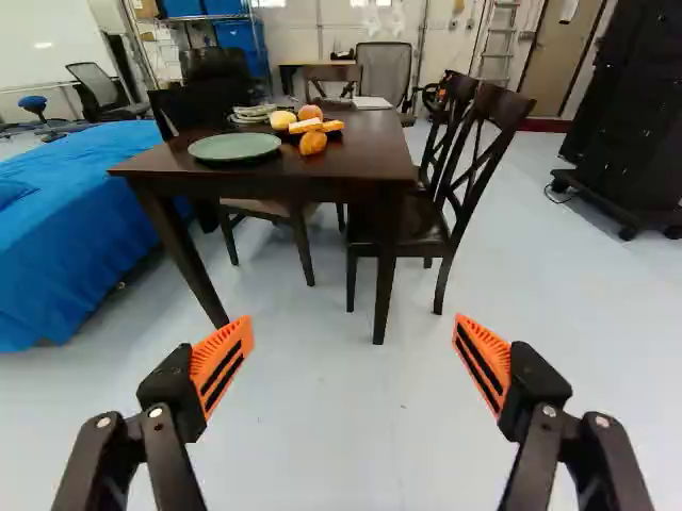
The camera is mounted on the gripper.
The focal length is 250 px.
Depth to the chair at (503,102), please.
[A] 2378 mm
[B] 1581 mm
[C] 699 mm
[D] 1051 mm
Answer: [C]
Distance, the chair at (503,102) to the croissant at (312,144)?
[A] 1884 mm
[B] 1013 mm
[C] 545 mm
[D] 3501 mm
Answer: [C]
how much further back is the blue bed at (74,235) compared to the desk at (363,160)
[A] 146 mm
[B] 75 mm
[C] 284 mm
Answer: [C]
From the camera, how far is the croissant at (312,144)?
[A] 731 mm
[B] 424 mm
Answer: [A]
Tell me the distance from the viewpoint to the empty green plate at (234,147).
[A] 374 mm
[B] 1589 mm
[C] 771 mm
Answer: [C]
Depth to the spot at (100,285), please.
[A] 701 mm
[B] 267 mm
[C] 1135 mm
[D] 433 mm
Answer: [C]
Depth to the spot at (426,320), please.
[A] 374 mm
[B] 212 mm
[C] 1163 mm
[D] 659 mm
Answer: [C]
